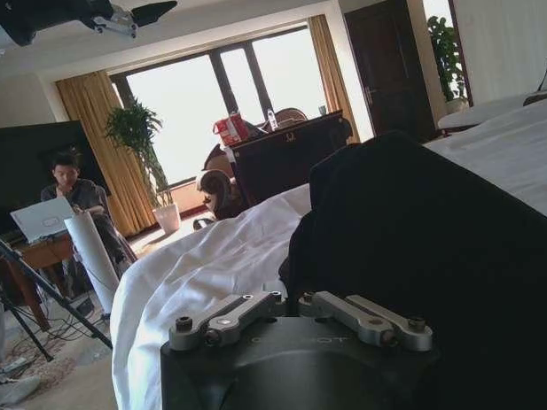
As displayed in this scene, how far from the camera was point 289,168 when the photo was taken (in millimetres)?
3407

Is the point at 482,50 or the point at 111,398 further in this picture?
the point at 482,50

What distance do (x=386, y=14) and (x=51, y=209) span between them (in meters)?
4.613

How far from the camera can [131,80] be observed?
4.589 metres

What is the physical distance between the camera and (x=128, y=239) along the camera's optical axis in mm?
4578

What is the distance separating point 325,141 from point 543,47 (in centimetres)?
213.9

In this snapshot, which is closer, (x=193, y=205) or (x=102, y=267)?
(x=102, y=267)

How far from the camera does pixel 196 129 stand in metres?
4.848

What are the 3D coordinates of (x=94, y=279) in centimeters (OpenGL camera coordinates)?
(-119.4, -49.8, -228.6)

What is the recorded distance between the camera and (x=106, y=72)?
4.370 m

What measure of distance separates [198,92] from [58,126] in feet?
5.948

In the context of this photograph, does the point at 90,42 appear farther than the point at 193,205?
No

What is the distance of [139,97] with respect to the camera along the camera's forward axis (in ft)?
15.181

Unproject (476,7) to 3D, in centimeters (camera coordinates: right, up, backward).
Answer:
(212.4, 207.1, -363.8)

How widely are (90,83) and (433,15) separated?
4369 millimetres

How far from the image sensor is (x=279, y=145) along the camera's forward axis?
10.744 ft

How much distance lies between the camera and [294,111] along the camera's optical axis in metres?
4.757
